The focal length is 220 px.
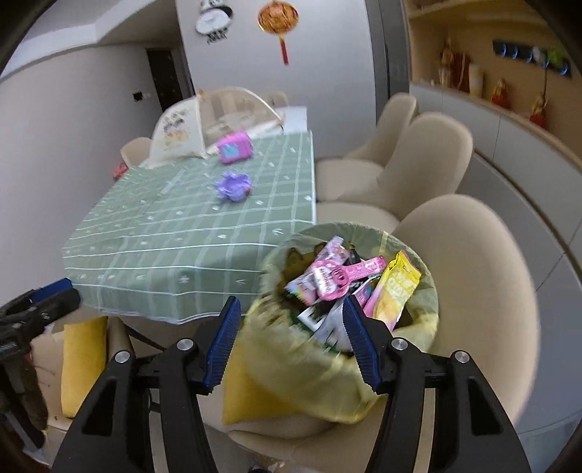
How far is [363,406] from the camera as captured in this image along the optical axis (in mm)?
228

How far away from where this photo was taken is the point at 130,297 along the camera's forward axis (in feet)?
1.098

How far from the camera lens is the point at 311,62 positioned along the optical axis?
1.574 meters

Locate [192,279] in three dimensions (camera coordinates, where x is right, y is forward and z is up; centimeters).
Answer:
(-16.4, 34.6, -5.7)

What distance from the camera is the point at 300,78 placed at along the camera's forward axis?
1.708 m

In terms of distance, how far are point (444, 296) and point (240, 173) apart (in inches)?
21.18

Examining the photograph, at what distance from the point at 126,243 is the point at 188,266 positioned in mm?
236

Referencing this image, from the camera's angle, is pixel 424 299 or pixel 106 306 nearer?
pixel 424 299

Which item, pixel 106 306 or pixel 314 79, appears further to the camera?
pixel 314 79

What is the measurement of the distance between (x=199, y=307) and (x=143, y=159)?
4.726 ft

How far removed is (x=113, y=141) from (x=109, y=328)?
2521 millimetres

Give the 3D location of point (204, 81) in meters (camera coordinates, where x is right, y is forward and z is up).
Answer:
(-0.888, 1.719, 1.678)

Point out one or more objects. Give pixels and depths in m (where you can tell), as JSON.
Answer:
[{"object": "bin", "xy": [349, 349]}, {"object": "beige chair", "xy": [473, 277], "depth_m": 0.173}, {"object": "pink panda wrapper", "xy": [342, 275], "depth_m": 0.262}]

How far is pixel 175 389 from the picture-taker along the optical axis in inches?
2.11

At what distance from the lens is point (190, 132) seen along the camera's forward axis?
2.401 feet

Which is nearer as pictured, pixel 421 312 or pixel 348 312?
pixel 348 312

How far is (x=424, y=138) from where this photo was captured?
589 mm

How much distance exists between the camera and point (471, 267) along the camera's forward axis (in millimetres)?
179
